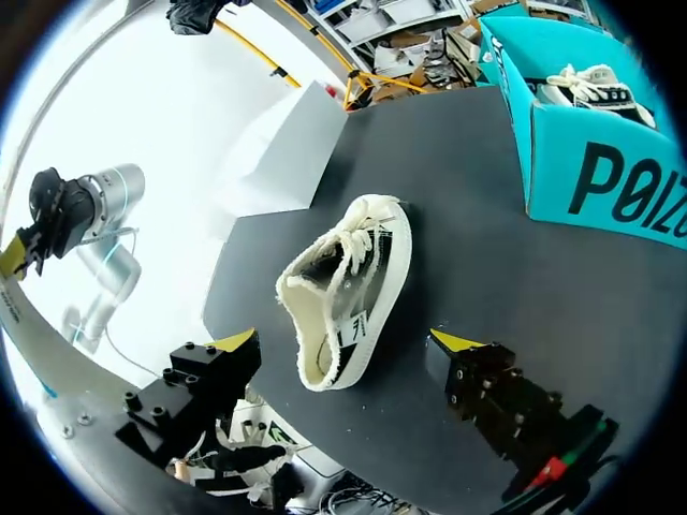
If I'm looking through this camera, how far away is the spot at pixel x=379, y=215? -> The spot at pixel x=379, y=215 lies at roughly 0.260m from the camera.
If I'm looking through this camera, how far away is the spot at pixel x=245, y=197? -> The spot at pixel x=245, y=197 lies at roughly 0.489m from the camera.
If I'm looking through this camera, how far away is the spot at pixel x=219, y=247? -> The spot at pixel x=219, y=247 lies at roughly 1.113m from the camera.
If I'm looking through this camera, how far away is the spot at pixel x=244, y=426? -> The spot at pixel x=244, y=426 lies at roughly 1.303m from the camera.
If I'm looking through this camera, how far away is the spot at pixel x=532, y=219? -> The spot at pixel x=532, y=219 lies at roughly 0.190m from the camera.
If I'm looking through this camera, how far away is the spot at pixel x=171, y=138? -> The spot at pixel x=171, y=138 lies at roughly 0.994m from the camera.
